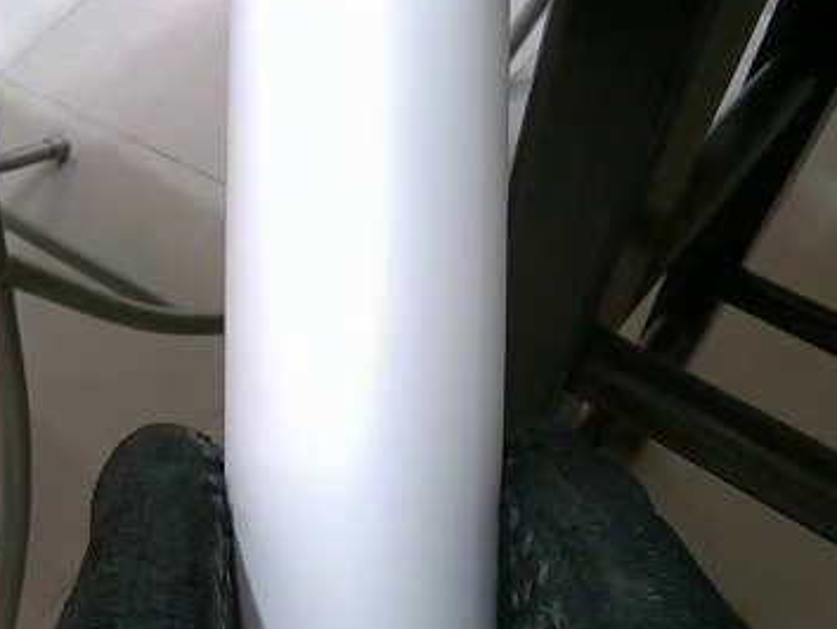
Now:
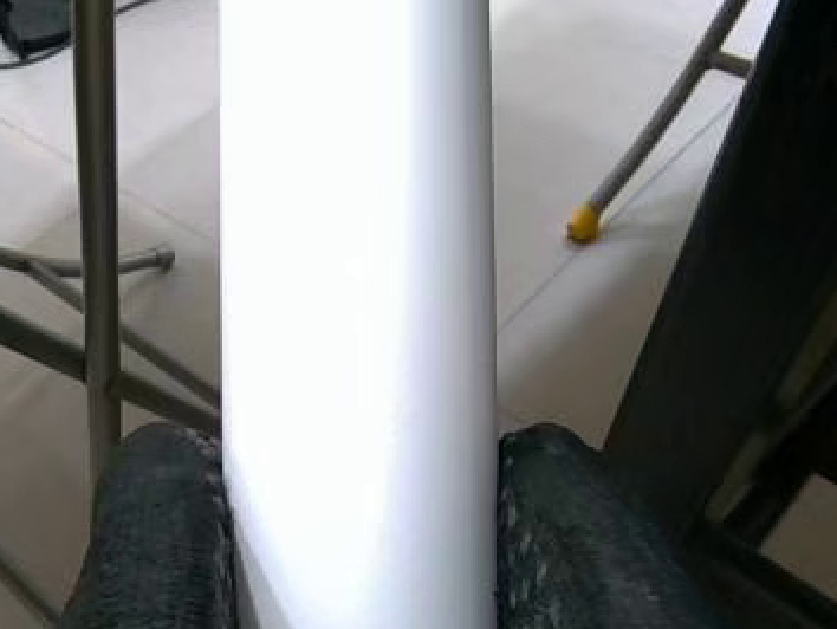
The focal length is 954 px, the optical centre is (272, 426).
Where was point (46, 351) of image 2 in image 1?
out of view
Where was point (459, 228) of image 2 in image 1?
moved
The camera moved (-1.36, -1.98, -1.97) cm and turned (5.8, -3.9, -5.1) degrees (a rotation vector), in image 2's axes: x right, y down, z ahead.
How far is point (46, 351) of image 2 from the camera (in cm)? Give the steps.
Same point in image 1: out of view, so can't triangulate
Depth ≈ 62.1 cm
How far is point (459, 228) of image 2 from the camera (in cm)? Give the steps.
Same point in image 1: it moved, so can't triangulate
Depth ≈ 8.9 cm
